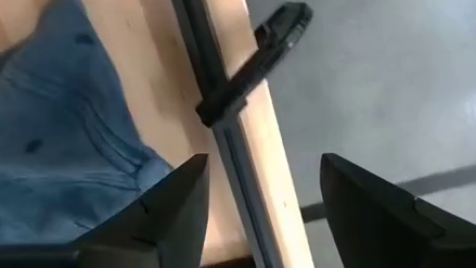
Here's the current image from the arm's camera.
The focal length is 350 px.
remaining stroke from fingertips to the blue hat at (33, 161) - 10.1 centimeters
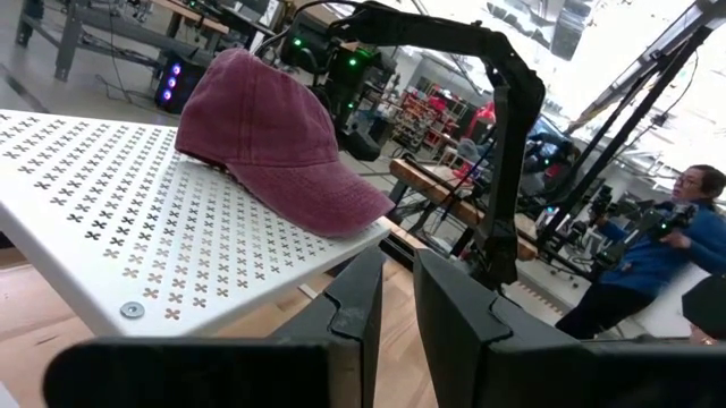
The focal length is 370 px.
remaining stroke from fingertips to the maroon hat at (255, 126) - 22.8 centimeters
